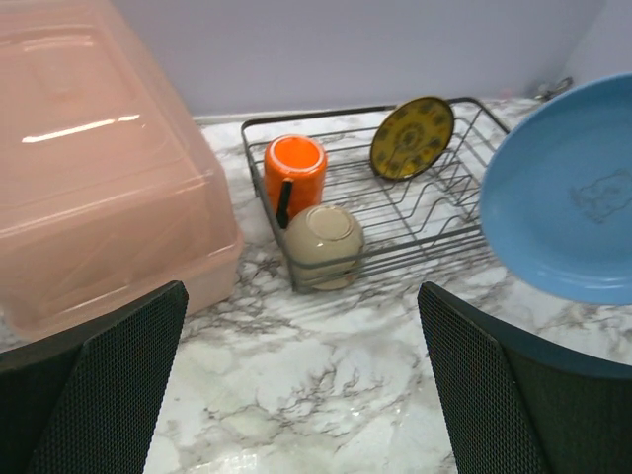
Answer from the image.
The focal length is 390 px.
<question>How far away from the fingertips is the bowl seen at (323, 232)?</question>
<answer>12.1 inches.</answer>
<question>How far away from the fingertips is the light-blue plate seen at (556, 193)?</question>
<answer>11.2 inches.</answer>
